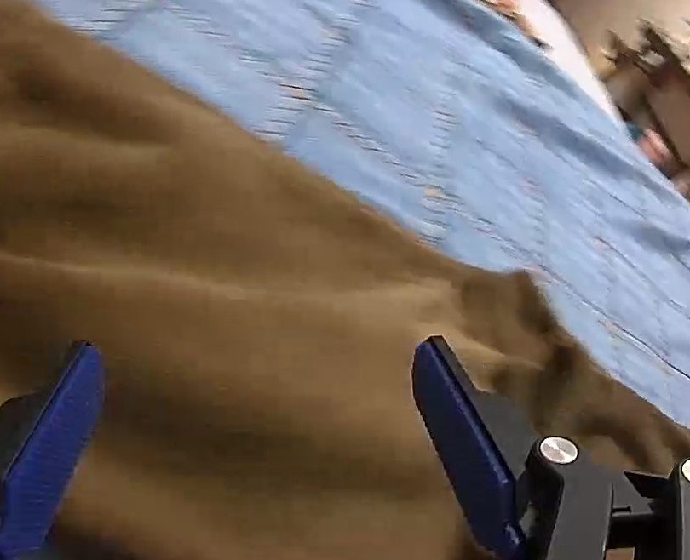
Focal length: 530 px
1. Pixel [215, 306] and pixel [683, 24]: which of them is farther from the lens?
pixel [683, 24]
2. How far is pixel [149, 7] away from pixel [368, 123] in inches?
7.5
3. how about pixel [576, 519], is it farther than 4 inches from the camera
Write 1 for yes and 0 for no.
0
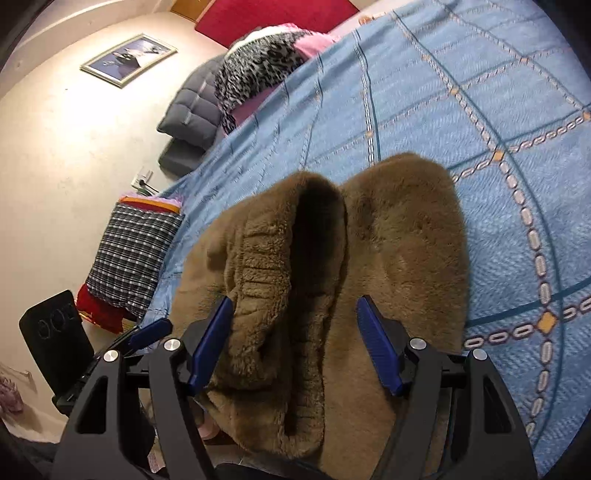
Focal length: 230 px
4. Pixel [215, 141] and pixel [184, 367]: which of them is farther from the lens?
pixel [215, 141]
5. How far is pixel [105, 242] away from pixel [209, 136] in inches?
41.3
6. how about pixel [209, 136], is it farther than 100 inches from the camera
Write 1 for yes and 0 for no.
0
